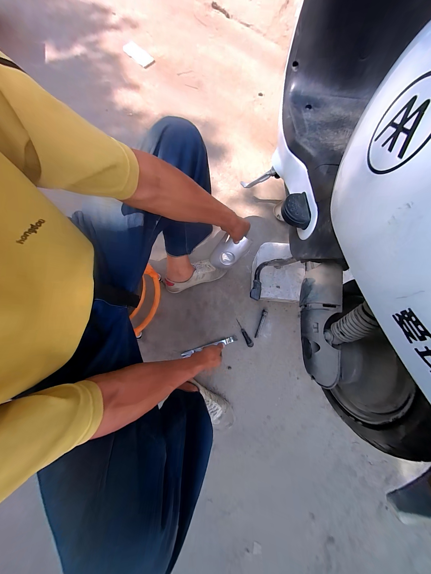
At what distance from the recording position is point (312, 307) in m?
0.40

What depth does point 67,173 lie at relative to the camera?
0.699ft

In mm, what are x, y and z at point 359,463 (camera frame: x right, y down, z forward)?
(527, 648, 674)

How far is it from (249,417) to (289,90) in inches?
44.14

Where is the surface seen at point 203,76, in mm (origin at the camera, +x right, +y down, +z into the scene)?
(-69, -1156, 1007)

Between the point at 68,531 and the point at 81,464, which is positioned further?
the point at 81,464

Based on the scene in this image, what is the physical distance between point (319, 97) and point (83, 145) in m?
0.73

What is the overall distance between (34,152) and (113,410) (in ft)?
1.15

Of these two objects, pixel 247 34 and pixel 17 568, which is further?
pixel 247 34

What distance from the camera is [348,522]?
638 millimetres

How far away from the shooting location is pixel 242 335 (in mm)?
755

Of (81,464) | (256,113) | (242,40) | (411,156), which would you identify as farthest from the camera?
(242,40)

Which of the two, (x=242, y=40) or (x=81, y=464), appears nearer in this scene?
(x=81, y=464)

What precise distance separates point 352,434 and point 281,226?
88.3 cm

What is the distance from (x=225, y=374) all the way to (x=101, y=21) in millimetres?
1965

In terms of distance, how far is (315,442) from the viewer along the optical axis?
67.6 cm

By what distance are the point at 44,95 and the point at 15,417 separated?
33.5 centimetres

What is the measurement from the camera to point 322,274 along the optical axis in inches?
16.46

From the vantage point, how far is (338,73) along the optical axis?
0.55 m

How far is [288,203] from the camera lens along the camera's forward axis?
0.51 metres

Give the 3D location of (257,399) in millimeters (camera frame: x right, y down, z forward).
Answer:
(163, 438, 714)

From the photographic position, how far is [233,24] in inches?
42.90

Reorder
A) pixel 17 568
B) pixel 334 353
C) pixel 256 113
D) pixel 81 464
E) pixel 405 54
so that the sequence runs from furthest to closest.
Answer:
pixel 256 113 > pixel 17 568 > pixel 334 353 > pixel 81 464 > pixel 405 54
